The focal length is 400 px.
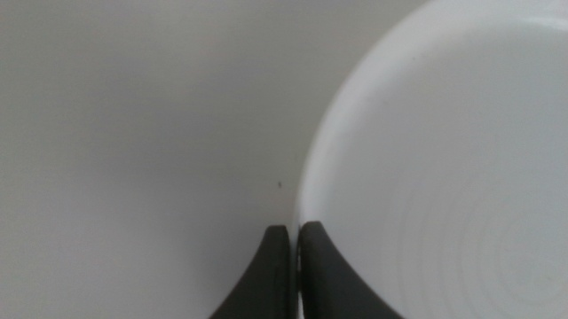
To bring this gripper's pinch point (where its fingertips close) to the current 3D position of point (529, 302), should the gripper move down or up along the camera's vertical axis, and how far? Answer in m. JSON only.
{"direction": "down", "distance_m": 0.022}

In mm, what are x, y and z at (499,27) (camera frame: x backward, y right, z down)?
(-144, 75, -48)

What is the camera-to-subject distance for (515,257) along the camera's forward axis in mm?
142

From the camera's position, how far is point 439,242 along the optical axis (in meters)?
0.14

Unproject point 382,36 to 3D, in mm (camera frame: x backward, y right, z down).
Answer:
(-146, 34, -45)

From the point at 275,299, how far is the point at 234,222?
5.5 cm

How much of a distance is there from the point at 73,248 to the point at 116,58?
61mm

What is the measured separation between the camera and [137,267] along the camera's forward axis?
0.415ft

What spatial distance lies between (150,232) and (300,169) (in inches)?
2.07

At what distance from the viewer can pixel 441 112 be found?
0.457 feet

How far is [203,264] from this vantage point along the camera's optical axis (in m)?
0.13

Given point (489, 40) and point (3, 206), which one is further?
point (489, 40)

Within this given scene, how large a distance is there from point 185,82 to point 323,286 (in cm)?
8.3

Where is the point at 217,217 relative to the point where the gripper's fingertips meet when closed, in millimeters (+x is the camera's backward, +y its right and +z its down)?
(-12, -27, -10)

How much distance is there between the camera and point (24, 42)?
0.416 ft

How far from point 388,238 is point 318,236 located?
0.04 meters

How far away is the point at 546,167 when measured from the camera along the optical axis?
14.3 cm

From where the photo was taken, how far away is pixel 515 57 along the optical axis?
144 millimetres

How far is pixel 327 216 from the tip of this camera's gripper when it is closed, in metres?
0.02

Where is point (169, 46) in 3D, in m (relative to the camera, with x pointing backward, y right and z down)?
(-0.134, -0.040, -0.038)

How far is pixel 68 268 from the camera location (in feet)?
0.41

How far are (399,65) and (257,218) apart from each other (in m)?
0.07

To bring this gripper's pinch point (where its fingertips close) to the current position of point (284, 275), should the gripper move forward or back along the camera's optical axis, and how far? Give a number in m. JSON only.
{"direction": "back", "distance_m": 0.028}
